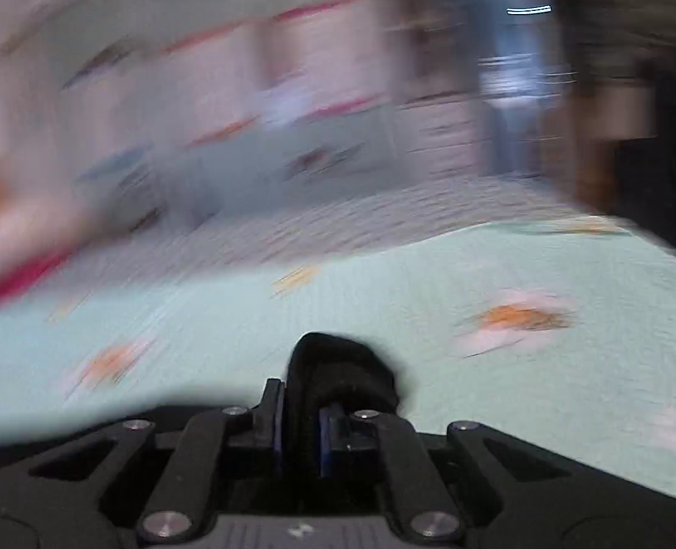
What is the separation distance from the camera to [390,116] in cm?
223.2

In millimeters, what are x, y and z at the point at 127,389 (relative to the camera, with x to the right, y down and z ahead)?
(-264, 144, 518)

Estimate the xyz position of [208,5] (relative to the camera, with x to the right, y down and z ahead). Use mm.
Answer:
(-674, -1465, 2091)

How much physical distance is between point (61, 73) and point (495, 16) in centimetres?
254.7

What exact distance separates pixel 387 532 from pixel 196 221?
257.0cm

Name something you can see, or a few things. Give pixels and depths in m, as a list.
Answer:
- quilt [607,325]: 0.434 m

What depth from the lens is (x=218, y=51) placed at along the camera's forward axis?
2.18m

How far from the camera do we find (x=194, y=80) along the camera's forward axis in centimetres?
223.3

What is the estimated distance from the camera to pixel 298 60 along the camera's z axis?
7.130 feet

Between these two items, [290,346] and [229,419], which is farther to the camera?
[290,346]

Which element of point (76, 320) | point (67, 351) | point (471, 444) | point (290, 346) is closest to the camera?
point (471, 444)

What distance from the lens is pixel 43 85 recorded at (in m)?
2.12

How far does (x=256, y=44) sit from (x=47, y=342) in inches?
76.96

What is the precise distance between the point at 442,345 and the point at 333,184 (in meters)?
1.96

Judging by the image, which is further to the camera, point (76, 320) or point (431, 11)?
point (431, 11)

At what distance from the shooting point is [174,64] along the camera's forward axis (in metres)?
2.20

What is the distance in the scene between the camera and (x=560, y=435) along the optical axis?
1.014 ft

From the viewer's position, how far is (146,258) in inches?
50.18
